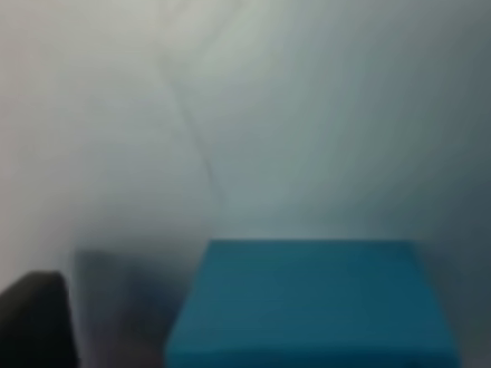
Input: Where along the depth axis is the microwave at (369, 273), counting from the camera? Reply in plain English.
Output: There isn't a microwave in this view.
